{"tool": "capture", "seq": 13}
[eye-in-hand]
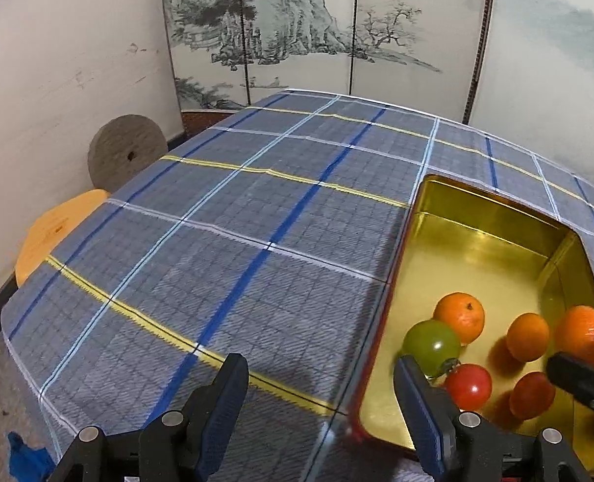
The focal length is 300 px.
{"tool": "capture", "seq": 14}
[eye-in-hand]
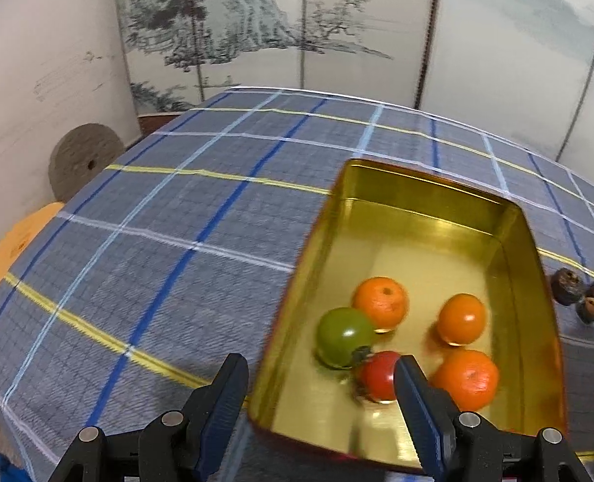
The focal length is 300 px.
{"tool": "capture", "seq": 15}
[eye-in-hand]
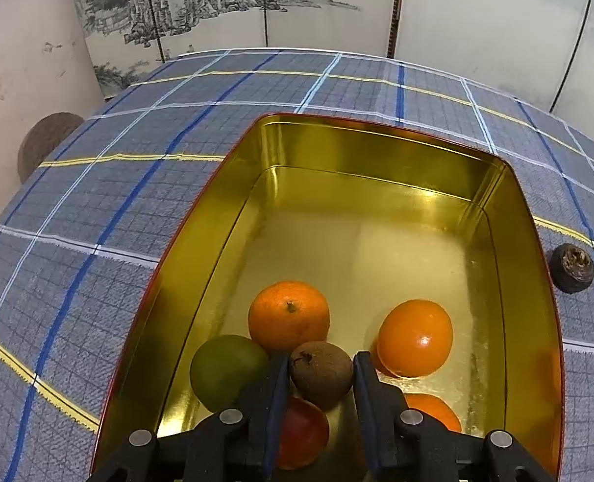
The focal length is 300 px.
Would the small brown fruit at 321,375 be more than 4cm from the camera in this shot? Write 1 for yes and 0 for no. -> 1
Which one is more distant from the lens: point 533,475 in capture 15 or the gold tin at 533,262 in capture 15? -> The more distant is the gold tin at 533,262 in capture 15.
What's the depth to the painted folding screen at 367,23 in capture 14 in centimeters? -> It's roughly 75.3cm from the lens.
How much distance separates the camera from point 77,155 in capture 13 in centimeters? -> Depth: 111.6cm.
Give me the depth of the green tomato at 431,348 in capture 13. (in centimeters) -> That's 15.2cm.
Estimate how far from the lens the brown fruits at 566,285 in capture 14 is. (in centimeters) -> Its depth is about 19.6cm.
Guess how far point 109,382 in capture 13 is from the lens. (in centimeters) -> Approximately 16.9cm.
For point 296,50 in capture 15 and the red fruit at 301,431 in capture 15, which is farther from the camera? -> Point 296,50 in capture 15 is further.
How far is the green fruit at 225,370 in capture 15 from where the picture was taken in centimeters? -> Somewhere near 10.7cm.
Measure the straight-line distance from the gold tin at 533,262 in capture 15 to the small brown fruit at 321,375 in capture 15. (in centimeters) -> Roughly 12.4cm.
